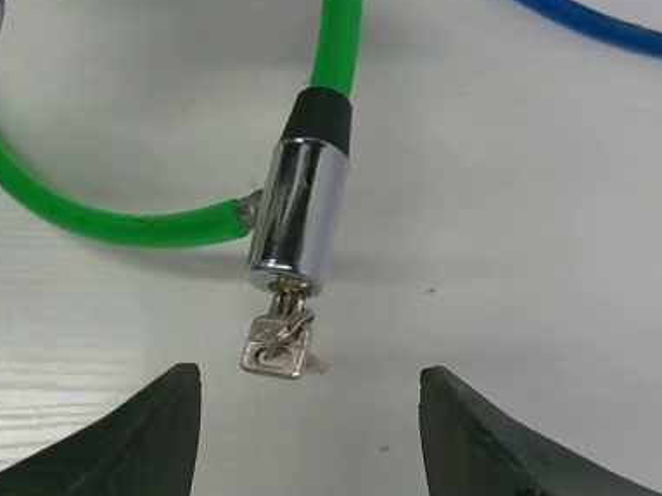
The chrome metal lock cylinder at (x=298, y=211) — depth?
Maybe 18cm.
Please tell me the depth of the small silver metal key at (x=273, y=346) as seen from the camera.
I'd say 17cm.
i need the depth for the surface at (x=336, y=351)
I'd estimate 29cm.
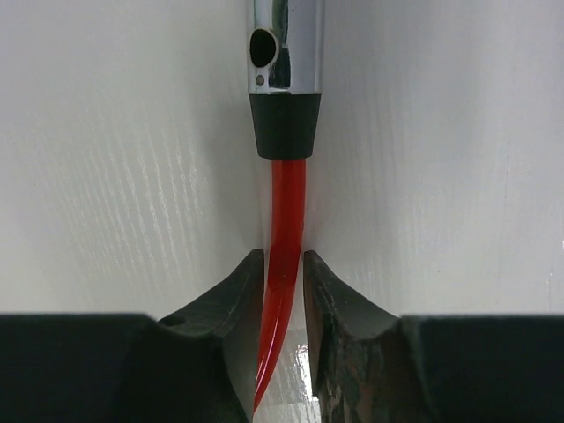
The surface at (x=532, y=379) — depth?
Maybe 3cm.
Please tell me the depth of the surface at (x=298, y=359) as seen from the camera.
I'd say 17cm.
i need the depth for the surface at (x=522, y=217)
I'd estimate 15cm.
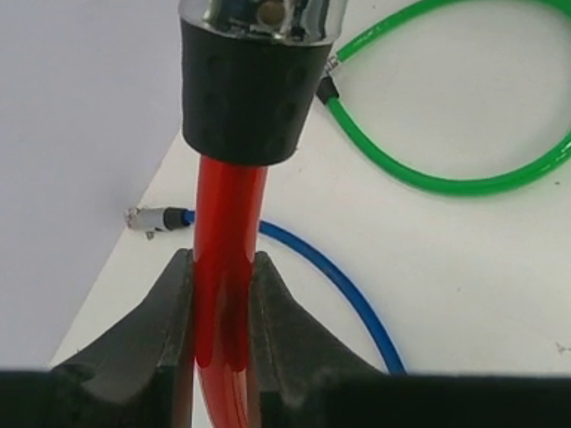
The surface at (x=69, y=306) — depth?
Maybe 64cm.
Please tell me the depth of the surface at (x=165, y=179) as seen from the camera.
I'd say 63cm.
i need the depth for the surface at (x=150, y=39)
I'd estimate 57cm.
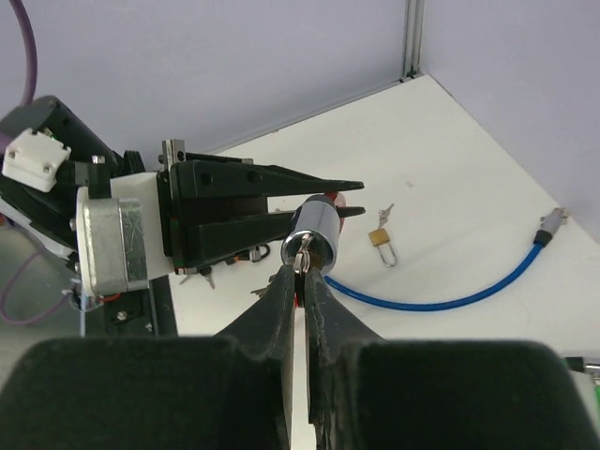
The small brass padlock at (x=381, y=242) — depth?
Maybe 65cm.
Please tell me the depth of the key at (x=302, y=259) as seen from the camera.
I'd say 15cm.
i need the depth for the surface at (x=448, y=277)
I'd estimate 60cm.
